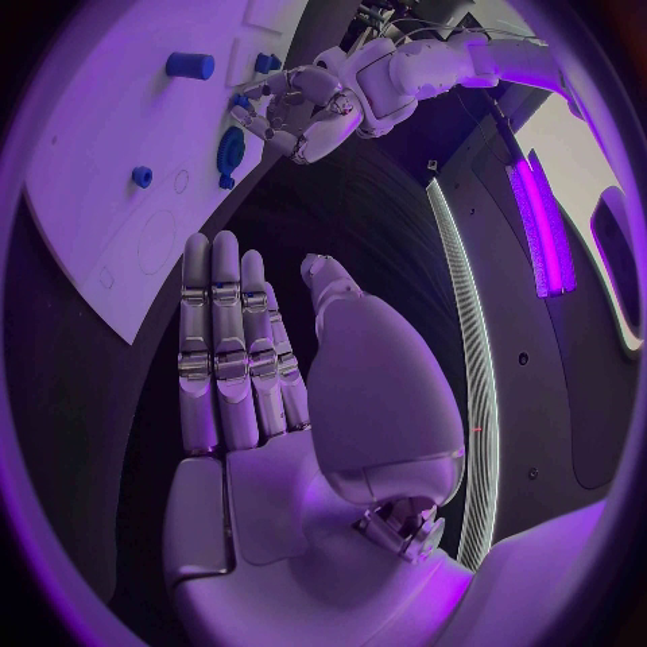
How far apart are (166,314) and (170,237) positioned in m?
0.116

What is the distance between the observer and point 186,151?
130 mm

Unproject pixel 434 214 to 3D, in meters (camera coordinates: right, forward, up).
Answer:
(1.871, 2.373, 1.401)

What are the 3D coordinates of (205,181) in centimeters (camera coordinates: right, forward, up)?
(-15.7, 19.2, 15.7)

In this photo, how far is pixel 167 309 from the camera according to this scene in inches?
9.22

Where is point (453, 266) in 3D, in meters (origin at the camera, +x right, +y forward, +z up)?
(1.748, 1.922, 0.592)

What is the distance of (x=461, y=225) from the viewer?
1.845 m

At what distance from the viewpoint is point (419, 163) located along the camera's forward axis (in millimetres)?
2347

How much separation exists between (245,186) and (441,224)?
2906 mm

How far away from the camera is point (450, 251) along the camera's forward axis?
199.2 centimetres

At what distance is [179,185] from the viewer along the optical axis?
0.483 ft

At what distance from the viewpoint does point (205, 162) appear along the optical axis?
6.71 inches

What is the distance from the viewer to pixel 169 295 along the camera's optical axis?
0.749 feet

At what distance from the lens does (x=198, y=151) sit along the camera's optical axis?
14.8 cm
